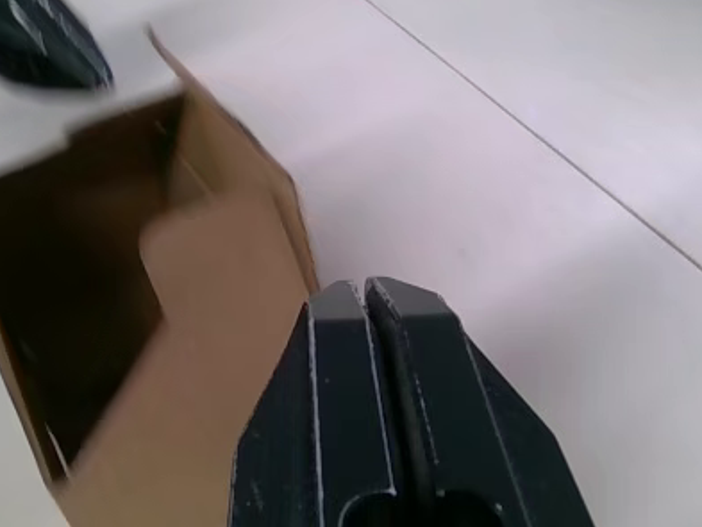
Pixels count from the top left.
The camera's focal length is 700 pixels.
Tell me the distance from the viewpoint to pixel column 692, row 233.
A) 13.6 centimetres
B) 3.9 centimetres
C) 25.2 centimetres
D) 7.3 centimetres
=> C
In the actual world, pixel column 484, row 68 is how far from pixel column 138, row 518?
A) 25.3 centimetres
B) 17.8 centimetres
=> A
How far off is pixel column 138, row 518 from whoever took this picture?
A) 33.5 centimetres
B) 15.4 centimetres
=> B
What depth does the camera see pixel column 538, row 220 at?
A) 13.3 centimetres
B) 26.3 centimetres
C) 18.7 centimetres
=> B
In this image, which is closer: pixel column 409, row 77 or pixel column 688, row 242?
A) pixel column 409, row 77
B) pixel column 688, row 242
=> B
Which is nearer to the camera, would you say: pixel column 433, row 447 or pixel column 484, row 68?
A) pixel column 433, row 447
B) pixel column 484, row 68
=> A
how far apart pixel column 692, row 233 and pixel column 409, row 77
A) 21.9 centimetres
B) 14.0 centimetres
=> B
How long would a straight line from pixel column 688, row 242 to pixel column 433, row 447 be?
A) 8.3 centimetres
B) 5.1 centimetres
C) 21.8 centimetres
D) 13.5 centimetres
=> C
